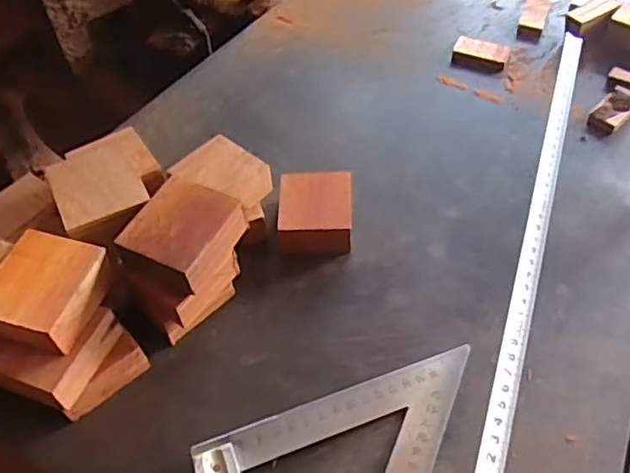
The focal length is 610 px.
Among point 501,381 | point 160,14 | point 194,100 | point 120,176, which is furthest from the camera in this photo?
point 160,14

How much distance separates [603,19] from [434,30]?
6.74 inches

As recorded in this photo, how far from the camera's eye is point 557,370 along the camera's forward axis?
0.404 m

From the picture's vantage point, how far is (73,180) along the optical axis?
1.363 ft

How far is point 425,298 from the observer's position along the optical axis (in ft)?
1.442

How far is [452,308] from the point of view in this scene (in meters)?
0.431

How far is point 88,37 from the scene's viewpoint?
0.786m

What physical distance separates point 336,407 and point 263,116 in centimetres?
29.1

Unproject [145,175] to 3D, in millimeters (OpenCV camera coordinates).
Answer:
(-124, -45, 452)

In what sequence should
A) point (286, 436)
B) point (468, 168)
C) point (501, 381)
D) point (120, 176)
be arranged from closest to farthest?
1. point (501, 381)
2. point (286, 436)
3. point (120, 176)
4. point (468, 168)

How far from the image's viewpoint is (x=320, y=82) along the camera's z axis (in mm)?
593

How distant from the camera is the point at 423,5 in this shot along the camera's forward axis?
2.235 feet

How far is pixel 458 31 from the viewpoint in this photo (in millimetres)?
650

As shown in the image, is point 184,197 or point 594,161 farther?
point 594,161

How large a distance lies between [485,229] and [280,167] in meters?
0.178

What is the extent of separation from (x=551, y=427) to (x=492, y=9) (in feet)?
1.557

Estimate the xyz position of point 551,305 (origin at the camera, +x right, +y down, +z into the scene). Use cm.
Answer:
(17.1, 5.0, 43.2)

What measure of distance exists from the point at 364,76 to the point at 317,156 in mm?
124

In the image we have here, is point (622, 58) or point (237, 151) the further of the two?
point (622, 58)

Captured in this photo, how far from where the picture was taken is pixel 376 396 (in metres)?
0.394

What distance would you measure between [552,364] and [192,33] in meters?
0.575

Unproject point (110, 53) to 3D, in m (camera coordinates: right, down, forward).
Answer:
(-0.268, -0.241, 0.812)

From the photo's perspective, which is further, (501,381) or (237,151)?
(237,151)
